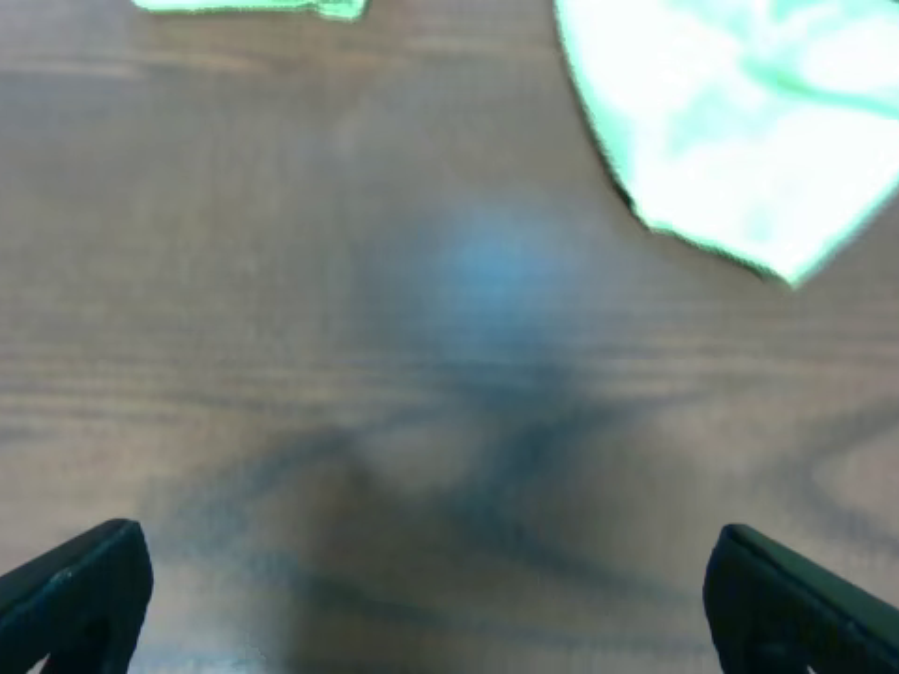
- the cloth at (774, 105) offset from gripper (L/R): right: 17.0cm
- Hand cam up/down from the gripper's centerline for the cloth at (774, 105): up
- the cloth at (774, 105) forward distance from tips along the approach axis: 24.0cm
